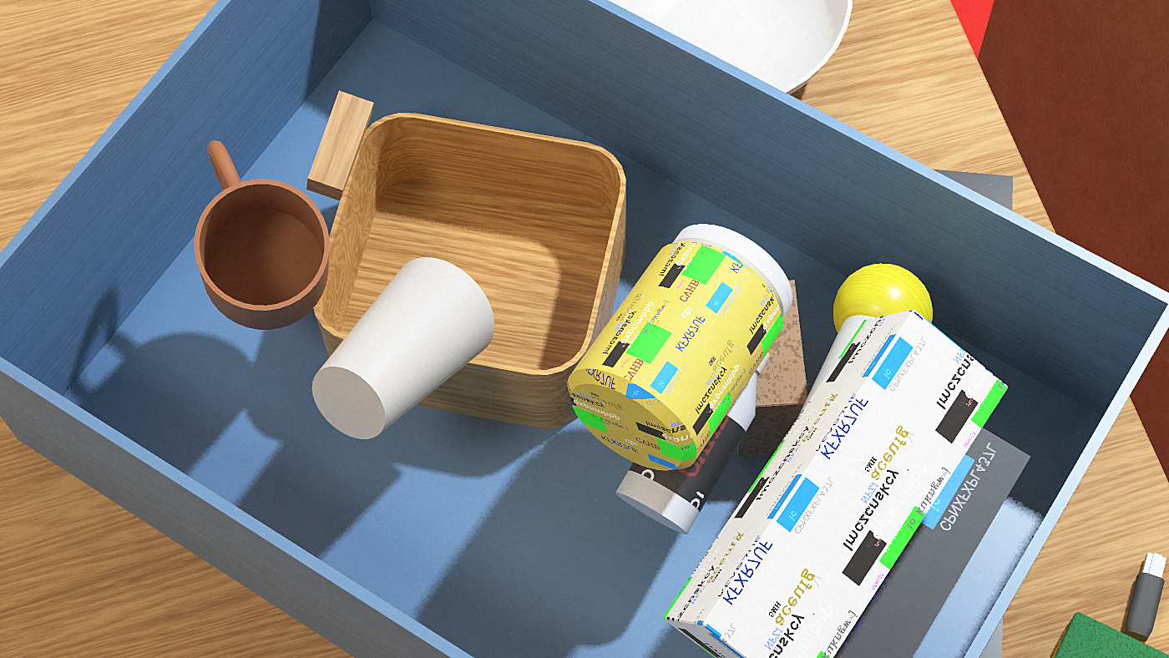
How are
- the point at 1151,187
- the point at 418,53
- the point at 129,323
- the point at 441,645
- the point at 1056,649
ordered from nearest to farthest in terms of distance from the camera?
the point at 441,645 < the point at 1056,649 < the point at 129,323 < the point at 418,53 < the point at 1151,187

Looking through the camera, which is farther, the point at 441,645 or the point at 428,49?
the point at 428,49

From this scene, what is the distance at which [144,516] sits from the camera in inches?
49.04

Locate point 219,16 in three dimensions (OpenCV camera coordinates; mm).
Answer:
(-229, -196, 1226)

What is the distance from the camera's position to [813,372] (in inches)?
50.88

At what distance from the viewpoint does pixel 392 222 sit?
1.345 m

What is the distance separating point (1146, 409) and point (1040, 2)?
453mm

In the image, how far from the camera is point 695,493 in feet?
3.778

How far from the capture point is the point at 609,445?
44.44 inches

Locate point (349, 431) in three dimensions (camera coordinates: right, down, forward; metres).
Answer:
(-0.135, 0.059, 1.127)

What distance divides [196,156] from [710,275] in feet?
1.275

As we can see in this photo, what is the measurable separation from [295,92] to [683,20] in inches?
11.15

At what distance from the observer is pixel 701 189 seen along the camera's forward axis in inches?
52.82

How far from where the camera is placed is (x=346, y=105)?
49.27 inches

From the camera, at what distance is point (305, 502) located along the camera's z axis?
1261mm

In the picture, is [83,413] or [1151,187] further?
[1151,187]

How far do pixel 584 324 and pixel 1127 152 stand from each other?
2.908 feet
